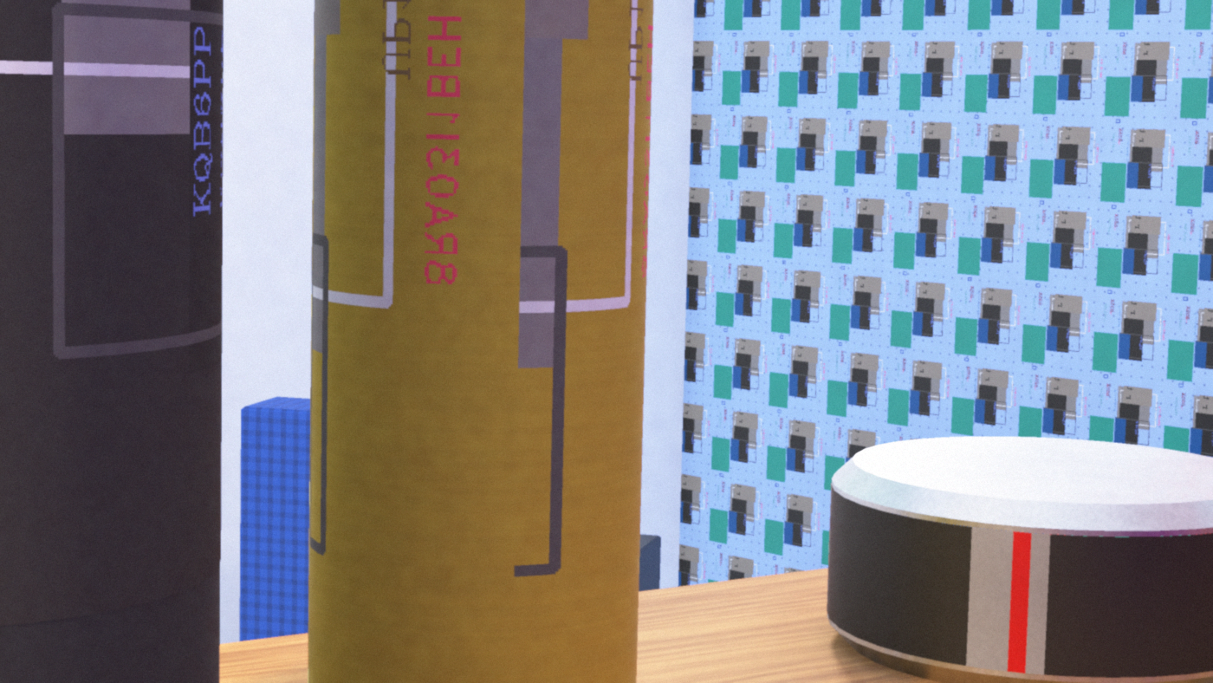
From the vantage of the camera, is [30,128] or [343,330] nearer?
[30,128]

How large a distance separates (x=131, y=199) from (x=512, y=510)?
3.47 inches

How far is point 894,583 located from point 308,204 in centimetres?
385.8

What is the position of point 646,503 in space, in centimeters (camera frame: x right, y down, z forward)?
(8.8, 35.2, 494.6)

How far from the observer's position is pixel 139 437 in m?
0.280

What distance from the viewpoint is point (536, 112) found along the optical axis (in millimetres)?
334

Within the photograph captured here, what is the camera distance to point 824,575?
499 millimetres

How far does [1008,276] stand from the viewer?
4378mm

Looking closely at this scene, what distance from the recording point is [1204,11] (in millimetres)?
4048

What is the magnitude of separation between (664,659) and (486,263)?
11.6 cm

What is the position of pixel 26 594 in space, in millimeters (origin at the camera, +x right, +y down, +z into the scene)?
(-69, 30, 271)

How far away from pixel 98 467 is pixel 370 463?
0.072 meters

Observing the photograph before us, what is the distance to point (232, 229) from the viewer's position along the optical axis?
4.093 m

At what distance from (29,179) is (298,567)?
292.3cm

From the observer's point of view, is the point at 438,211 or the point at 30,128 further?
the point at 438,211

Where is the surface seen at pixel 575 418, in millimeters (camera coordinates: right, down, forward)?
(-5, 12, 343)

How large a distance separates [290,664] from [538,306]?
10.9cm

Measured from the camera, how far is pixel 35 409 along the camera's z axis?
269mm

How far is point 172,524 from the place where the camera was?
287 mm

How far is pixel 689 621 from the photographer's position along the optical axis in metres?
0.453
